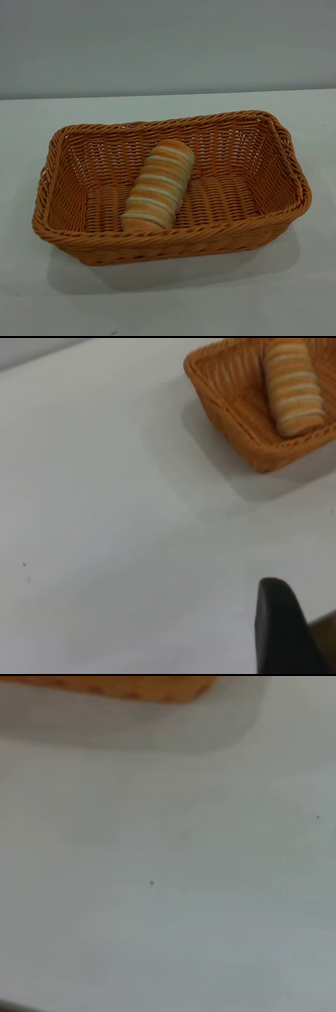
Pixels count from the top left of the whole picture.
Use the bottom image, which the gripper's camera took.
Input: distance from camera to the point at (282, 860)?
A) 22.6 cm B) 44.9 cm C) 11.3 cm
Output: B
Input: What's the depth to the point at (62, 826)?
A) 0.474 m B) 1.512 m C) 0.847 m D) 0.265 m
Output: A
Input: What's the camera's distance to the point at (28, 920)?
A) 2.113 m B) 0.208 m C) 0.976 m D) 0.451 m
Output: D
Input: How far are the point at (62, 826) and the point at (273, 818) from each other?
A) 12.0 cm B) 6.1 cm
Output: A
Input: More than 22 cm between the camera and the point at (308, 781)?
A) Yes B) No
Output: A
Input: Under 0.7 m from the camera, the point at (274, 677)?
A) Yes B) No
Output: A
